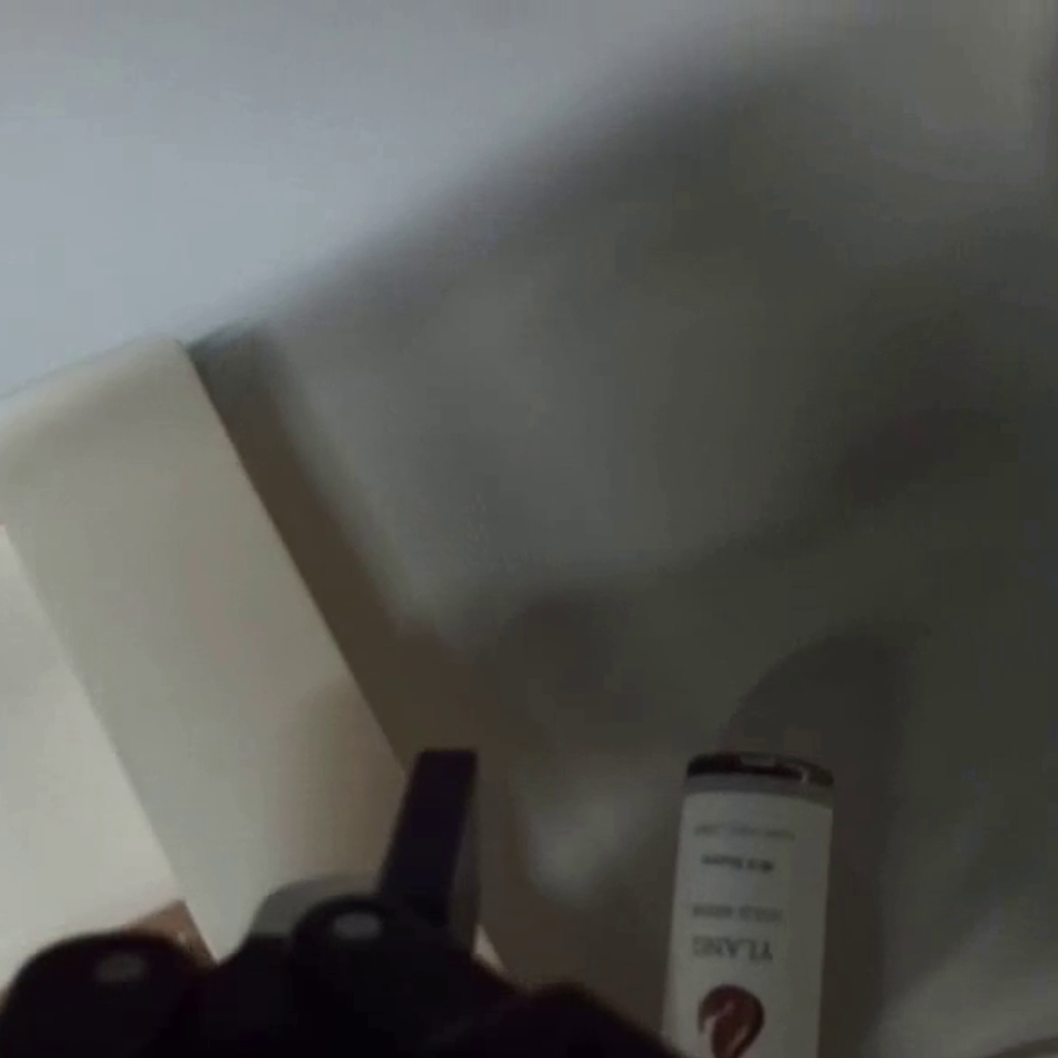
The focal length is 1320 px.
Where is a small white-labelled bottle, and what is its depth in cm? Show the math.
Position in the image: (757, 797)
Opposite edges: (672, 921), (823, 930)
Size in pixels = √((823 − 672)² + (930 − 921)²) = 151 px
Real size ≈ 2.3 cm
Distance = focal length × real size / size in pixels = 1320 × 2.3 / 151 = 20.1 cm
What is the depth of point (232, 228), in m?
0.244
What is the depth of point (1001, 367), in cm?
25.0
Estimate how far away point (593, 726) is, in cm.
22.7
